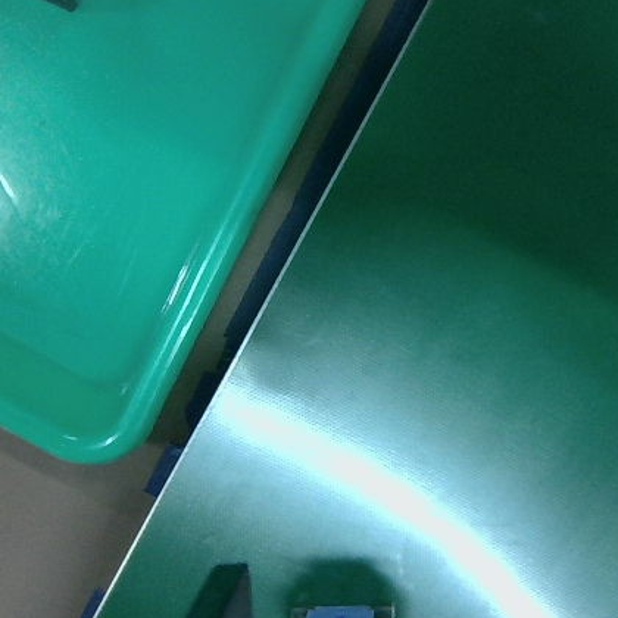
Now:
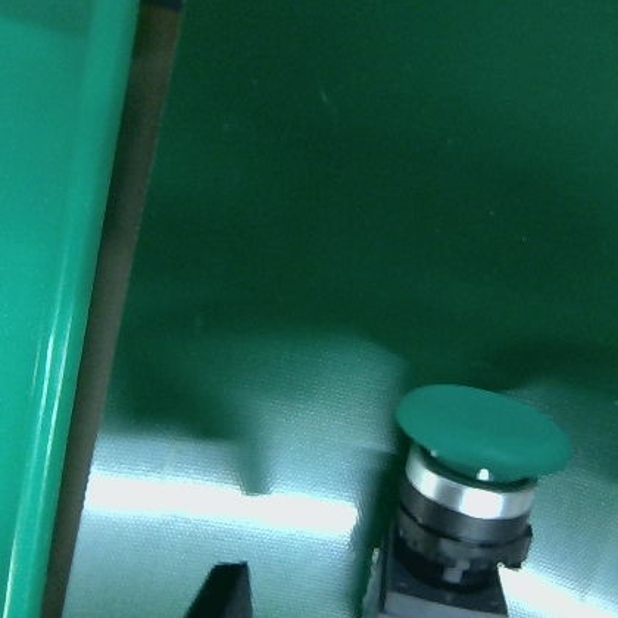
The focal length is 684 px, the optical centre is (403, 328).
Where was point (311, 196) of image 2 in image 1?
[538, 98]
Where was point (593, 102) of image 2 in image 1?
out of view
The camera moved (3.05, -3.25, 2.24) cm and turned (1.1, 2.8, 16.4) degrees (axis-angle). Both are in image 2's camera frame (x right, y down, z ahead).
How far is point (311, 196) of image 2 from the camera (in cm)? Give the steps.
Same point in image 1: (538, 98)
Lens distortion: small
With the camera's turn undone = (538, 98) rotated by (-1.1, -2.8, -16.4) degrees = (436, 90)
Parallax in x = 436 - 311 = 125 px
Pixels from centre = 436 - 403 = 33 px
Depth = (focal length * move right - pixels from centre * move ahead) / parallax = (684 * 3.05 - 33 * 2.24) / 125 = (2086.2 - 73.92) / 125 = 2012.28 / 125 = 16.1 cm
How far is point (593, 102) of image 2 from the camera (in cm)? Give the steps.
Same point in image 1: out of view, so can't triangulate
Depth: about 15.9 cm
